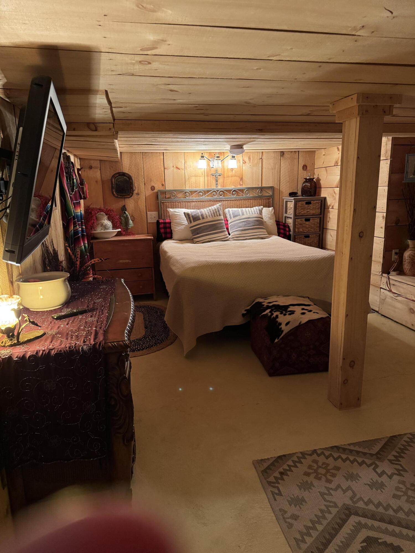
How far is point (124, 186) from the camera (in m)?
4.801
